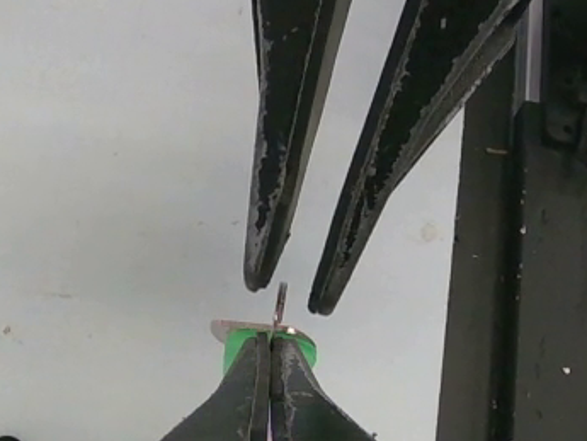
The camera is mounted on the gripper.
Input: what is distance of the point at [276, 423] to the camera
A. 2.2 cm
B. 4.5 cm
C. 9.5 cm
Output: C
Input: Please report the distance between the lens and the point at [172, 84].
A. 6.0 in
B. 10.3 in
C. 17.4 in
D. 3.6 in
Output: C
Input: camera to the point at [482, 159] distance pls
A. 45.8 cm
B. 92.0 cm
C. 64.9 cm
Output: A
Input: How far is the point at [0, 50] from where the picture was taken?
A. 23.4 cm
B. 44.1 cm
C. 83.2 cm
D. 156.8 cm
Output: B
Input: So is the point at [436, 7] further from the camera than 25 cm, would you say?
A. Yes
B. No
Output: B
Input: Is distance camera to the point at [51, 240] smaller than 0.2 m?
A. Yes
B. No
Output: B
